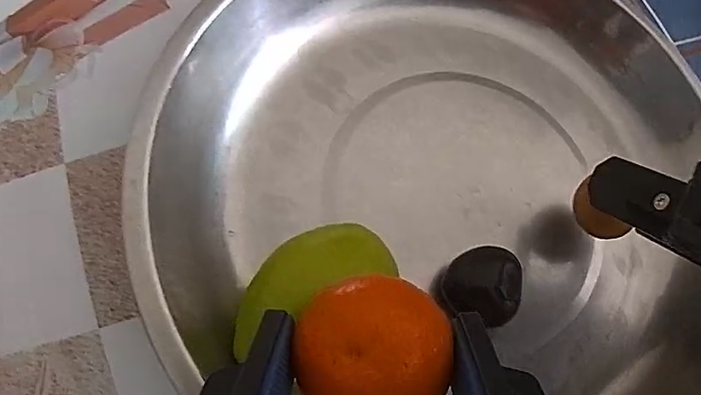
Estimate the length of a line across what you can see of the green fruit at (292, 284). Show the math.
Physical size ≈ 4.8 cm
Edges: (236, 316), (378, 238)
Apparent size = √((378 - 236)² + (316 - 238)²) = 162 px
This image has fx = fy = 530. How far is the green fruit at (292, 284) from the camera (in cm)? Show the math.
Distance from the camera = focal length · physical size / apparent size = 530 · 4.8 / 162 = 15.7 cm
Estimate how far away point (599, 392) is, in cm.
17.5
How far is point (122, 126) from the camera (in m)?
0.181
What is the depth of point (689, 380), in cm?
16.2
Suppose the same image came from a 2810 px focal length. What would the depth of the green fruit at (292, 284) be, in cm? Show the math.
Distance from the camera = focal length · physical size / apparent size = 2810 · 4.8 / 162 = 83.3 cm
